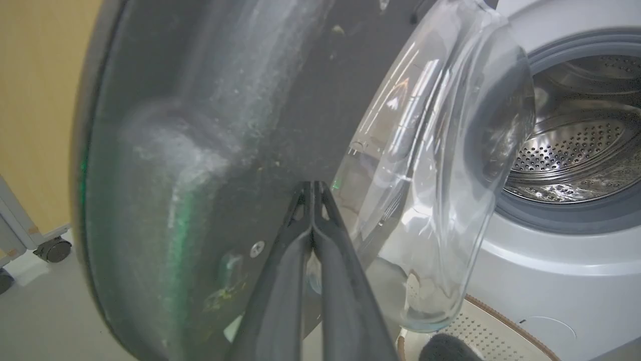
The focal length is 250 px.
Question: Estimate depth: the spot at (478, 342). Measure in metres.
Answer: 0.505 metres

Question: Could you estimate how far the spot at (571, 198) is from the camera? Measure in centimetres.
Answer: 41.6 centimetres

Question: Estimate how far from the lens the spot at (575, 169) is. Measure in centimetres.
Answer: 39.9 centimetres

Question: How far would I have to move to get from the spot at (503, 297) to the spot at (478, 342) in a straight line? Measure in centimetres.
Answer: 11.4 centimetres

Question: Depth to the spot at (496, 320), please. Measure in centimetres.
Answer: 47.8 centimetres

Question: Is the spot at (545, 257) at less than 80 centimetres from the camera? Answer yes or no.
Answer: yes

